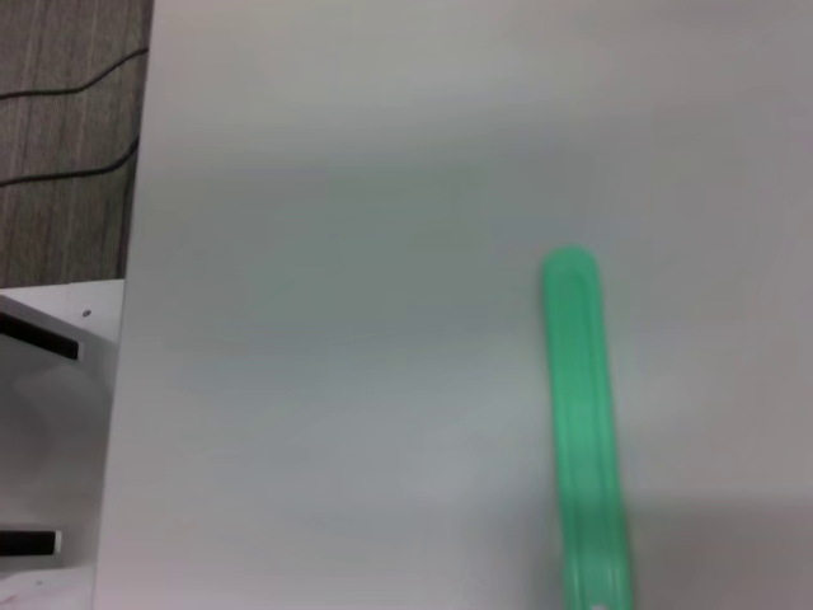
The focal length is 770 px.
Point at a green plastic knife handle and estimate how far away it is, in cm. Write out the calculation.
Position in the image: (591, 505)
Endpoints: (554, 431), (612, 427)
Apparent span = √((612 - 554)² + (431 - 427)²) = 58 px
True span ≈ 1.5 cm
Distance = focal length × true span / apparent span = 770 × 1.5 / 58 = 19.9 cm
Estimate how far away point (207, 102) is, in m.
0.256
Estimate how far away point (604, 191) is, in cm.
22.1
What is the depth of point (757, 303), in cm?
20.4
